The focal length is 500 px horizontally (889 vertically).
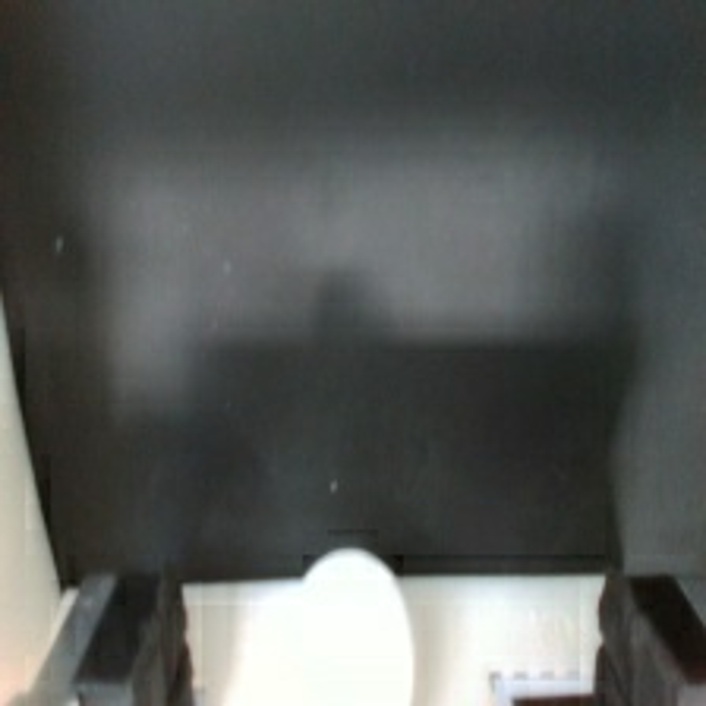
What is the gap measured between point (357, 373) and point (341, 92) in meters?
0.03

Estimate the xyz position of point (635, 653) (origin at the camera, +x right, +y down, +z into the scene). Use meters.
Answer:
(0.041, 0.026, 0.074)

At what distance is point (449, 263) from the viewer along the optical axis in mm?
77

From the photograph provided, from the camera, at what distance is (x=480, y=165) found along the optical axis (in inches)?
2.86

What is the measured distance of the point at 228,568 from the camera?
0.294 feet

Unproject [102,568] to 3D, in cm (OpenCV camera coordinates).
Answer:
(-4.8, 2.3, 9.4)

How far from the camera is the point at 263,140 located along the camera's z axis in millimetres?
71

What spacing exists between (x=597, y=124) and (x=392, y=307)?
0.108 feet

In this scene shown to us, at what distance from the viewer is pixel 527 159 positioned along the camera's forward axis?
0.238 ft

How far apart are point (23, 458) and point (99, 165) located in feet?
0.11

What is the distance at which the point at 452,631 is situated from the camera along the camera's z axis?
0.280ft

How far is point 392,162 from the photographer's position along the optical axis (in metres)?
0.07

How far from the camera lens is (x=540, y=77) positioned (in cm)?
6.9

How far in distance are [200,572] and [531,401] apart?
0.06 m

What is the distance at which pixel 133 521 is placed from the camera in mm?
91

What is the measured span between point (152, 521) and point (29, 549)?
20 mm

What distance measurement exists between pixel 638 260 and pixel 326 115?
1.97 inches

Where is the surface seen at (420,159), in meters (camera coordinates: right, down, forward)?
(0.009, -0.015, 0.072)
